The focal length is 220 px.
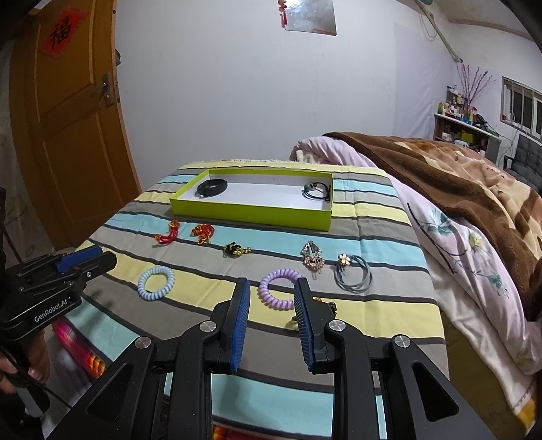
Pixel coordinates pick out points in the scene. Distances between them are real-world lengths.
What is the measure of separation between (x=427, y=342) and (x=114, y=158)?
1.320 metres

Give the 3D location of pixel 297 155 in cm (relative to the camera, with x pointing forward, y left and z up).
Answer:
(83.3, -10.4, 25.8)

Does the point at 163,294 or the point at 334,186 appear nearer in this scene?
the point at 163,294

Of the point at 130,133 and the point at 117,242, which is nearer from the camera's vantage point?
the point at 117,242

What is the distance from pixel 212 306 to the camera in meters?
0.210

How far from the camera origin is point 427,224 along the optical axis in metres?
0.388

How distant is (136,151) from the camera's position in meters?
1.211

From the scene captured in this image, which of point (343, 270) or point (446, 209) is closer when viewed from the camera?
point (343, 270)

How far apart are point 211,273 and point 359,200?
0.284 meters

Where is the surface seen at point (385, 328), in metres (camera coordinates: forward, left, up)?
(0.170, -0.112, -0.104)

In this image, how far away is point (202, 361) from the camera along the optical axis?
0.058 metres

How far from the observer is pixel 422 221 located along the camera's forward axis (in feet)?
1.323

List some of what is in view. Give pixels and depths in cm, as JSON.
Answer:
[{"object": "beaded clip", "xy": [312, 258], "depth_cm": 26.3}]

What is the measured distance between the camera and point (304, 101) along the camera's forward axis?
1.335m

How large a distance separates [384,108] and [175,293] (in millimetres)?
1957

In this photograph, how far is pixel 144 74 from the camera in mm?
958

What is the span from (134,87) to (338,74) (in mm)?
1395

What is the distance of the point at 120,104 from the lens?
782 mm
